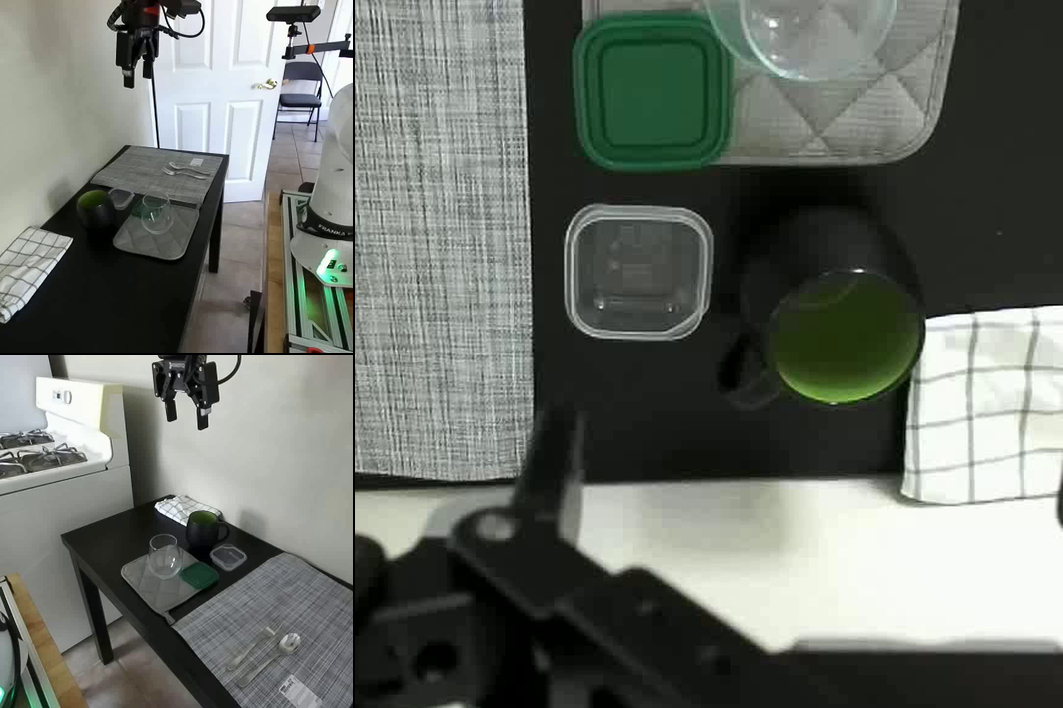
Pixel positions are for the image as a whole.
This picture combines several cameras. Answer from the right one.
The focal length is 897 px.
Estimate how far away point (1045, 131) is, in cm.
53.3
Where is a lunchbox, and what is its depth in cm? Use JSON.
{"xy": [638, 274], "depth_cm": 57.2}
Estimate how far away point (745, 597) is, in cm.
60.4
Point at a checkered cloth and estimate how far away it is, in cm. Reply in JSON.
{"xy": [1034, 390], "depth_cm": 62.0}
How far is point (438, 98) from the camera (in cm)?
52.7
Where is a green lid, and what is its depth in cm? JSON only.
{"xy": [651, 93], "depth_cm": 51.3}
